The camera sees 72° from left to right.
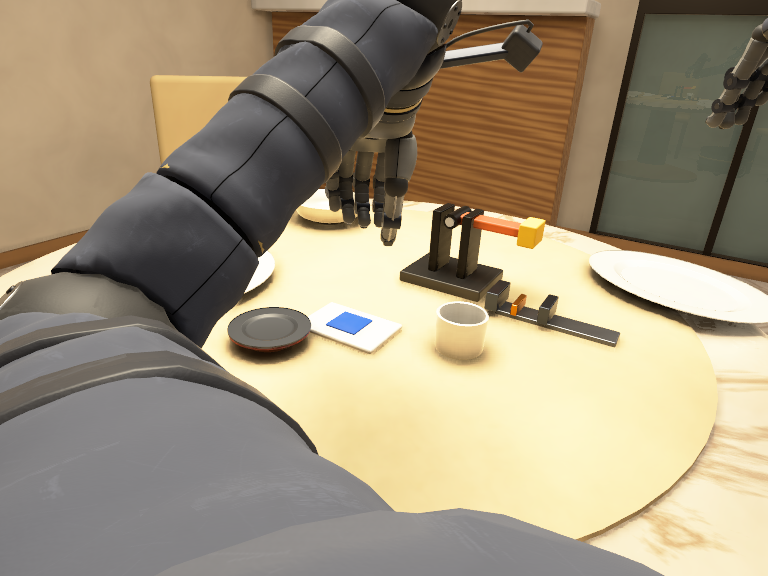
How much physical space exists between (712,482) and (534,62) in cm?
300.8

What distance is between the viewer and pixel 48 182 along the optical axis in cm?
287.9

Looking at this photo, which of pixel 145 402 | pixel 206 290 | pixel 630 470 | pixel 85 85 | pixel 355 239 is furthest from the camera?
pixel 85 85

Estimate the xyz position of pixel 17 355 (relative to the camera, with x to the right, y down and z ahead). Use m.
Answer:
(-0.092, 0.017, 0.131)

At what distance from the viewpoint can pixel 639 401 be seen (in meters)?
0.631

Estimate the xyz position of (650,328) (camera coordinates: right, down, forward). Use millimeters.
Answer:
(408, 62, 802)

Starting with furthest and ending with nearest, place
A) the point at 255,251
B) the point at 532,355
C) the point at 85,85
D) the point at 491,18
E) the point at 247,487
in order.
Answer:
the point at 491,18 > the point at 85,85 > the point at 532,355 > the point at 255,251 > the point at 247,487

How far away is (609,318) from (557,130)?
2.603 m

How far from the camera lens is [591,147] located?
3.404 m

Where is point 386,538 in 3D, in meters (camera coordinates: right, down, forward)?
(0.000, 0.018, 0.038)

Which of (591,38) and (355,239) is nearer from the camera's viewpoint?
(355,239)

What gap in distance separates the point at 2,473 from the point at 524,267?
99.1cm

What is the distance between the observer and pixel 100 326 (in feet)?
0.472

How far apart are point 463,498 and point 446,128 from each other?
3.276 metres

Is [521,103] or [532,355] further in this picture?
[521,103]

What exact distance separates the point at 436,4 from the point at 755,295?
91.1cm

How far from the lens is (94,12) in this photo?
2.863 meters

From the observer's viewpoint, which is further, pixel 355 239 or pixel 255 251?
pixel 355 239

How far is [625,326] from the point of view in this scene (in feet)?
2.640

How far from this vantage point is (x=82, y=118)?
294.9cm

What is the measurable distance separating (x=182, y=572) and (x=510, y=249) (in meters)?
1.102

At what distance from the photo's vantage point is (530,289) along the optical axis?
3.001 feet

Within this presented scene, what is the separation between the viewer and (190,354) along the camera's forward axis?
0.487ft
